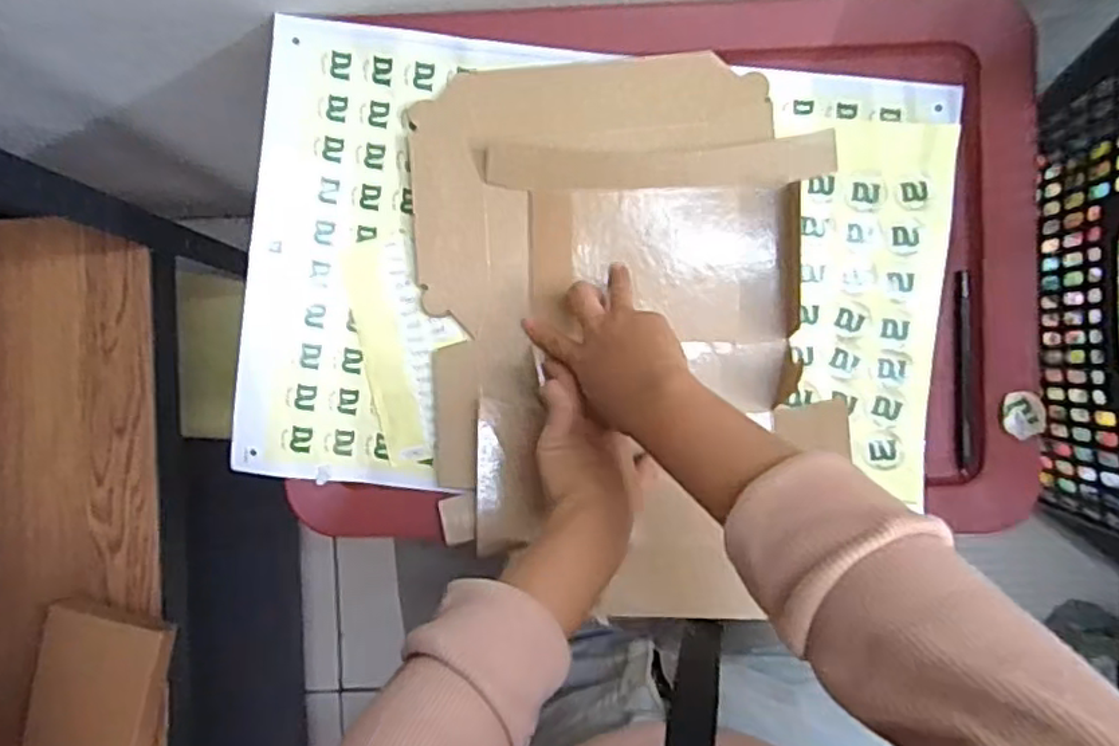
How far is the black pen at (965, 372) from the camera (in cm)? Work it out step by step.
Edges: (962, 270), (965, 473)
True span parallel to the image plane: about 14.0 cm
Span in the image = sqrt((965 - 962)^2 + (473 - 270)^2) = 203 px
Focal length: about 750 px
Distance from the camera = focal length * true span / span in the image = 750 * 14.0 / 203 = 51.7 cm
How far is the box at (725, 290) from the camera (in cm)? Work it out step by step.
Edges: (636, 57), (636, 619)
True span parallel to the image plane: about 38.8 cm
Span in the image = 619 - 57 = 562 px
Distance from the camera = focal length * true span / span in the image = 750 * 38.8 / 562 = 51.8 cm
